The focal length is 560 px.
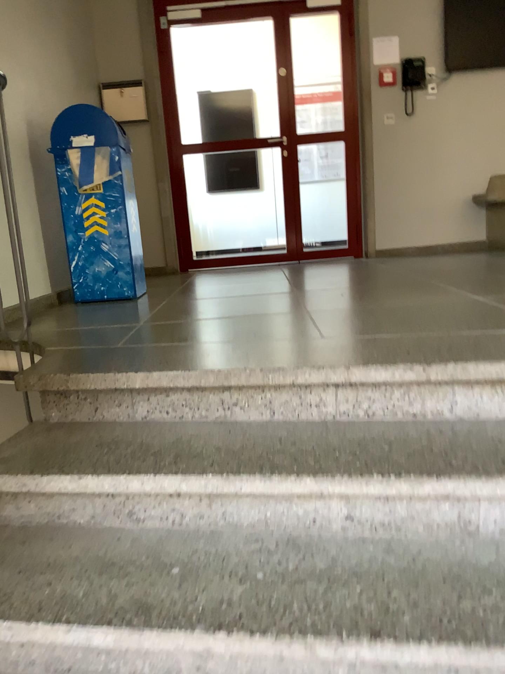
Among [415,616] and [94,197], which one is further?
[94,197]

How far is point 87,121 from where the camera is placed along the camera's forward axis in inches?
121

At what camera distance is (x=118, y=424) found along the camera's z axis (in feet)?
5.43

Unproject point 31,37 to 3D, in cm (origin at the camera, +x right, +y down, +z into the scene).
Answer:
(-125, -167, 318)

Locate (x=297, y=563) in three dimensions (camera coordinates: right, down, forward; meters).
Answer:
(0.10, 0.50, 1.20)

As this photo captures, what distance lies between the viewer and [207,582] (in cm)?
116

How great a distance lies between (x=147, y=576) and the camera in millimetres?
1198

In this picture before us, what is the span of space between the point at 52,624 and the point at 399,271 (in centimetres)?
285

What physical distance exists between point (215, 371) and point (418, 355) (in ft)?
1.85

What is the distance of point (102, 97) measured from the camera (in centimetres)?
476

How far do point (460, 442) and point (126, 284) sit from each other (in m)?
2.29

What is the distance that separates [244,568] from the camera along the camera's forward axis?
120cm

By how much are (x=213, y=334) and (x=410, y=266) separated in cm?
210

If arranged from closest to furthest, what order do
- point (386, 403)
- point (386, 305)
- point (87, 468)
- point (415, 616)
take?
1. point (415, 616)
2. point (87, 468)
3. point (386, 403)
4. point (386, 305)

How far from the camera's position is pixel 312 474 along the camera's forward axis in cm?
126

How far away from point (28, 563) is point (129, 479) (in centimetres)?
29

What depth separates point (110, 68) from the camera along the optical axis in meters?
4.70

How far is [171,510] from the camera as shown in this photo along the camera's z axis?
4.57 ft

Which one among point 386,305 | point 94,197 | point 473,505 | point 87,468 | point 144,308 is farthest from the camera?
point 94,197

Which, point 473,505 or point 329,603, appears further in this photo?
point 473,505

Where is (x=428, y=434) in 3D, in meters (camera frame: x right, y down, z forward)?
(0.45, 0.27, 1.42)

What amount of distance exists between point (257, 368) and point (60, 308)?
1.87 m

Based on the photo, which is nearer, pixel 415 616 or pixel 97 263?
pixel 415 616
